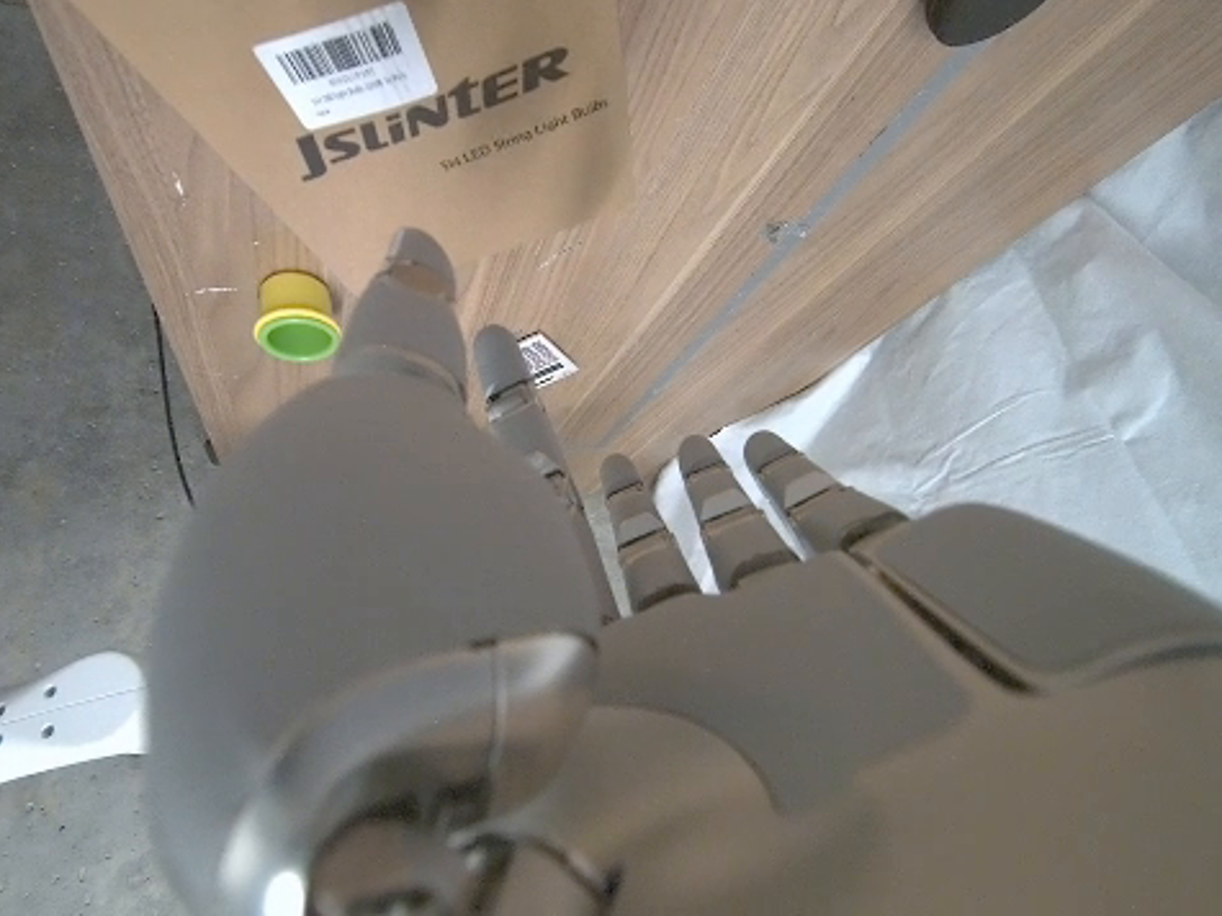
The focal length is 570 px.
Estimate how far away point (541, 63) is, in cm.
19.6
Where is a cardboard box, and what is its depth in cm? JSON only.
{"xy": [405, 106], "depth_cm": 19.9}
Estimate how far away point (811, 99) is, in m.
0.35
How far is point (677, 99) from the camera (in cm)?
32.7
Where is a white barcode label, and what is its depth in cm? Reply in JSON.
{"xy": [348, 68], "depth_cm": 18.4}
